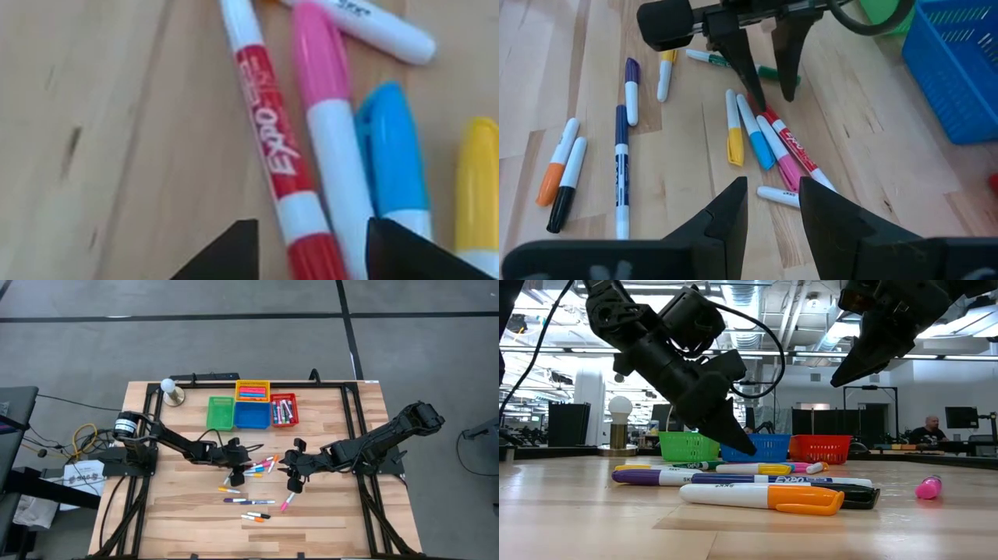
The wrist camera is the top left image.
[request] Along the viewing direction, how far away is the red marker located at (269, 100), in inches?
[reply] Estimated at 5.6 inches.
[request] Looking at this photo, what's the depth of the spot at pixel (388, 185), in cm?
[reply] I'd estimate 12.9 centimetres.
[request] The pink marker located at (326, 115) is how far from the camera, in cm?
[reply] I'd say 13.9 centimetres.
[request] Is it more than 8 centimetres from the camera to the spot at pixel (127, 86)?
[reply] yep
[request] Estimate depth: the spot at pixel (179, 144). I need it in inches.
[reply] Its depth is about 5.8 inches.
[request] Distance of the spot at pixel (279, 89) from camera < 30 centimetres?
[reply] yep
